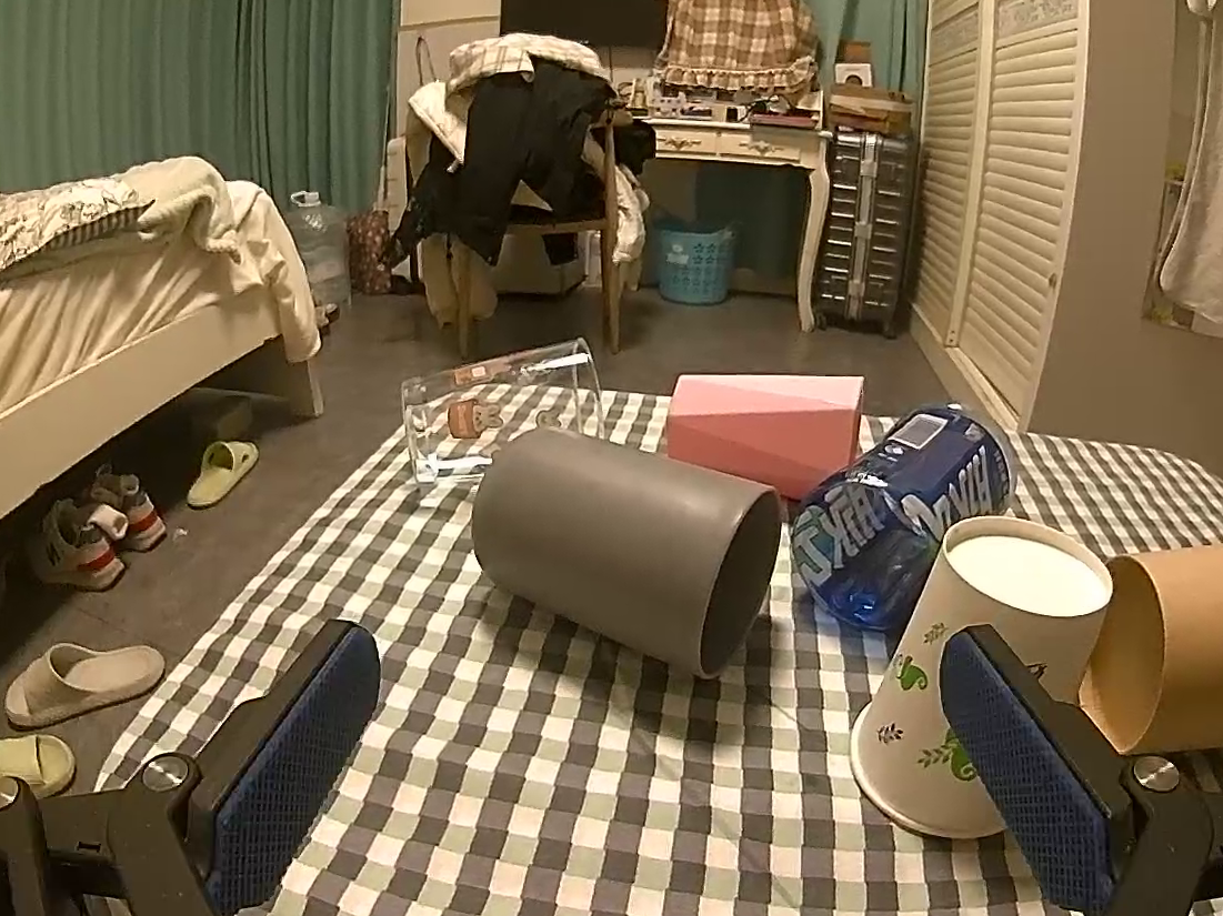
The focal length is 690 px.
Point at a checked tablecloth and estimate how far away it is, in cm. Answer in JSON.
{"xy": [573, 841], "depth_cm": 16.9}
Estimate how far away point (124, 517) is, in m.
0.972
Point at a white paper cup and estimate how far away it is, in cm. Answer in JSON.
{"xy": [913, 722], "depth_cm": 17.4}
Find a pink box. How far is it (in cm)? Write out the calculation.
Location: (762, 430)
Edge pixels: (663, 435), (857, 440)
Size in the image = sqrt((857 - 663)^2 + (440 - 435)^2) = 194 px
True size: about 9.9 cm
Depth = focal length * true size / size in the image = 690 * 9.9 / 194 = 35.2 cm
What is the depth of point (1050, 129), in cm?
123.6
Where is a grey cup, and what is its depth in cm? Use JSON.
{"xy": [629, 546], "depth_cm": 21.7}
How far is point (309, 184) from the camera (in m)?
2.951
